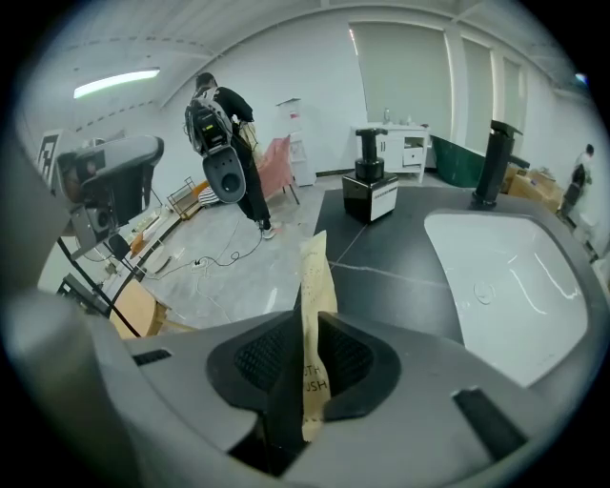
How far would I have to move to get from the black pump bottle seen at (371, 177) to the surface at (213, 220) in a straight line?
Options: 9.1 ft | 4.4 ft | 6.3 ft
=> 9.1 ft
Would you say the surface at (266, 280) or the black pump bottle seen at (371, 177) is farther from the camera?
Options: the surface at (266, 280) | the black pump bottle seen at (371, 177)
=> the surface at (266, 280)
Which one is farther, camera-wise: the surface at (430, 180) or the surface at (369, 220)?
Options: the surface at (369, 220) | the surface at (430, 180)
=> the surface at (430, 180)
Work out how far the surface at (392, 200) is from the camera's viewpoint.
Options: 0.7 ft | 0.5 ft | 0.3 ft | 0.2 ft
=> 0.7 ft
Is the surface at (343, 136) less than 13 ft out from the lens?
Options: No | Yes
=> Yes
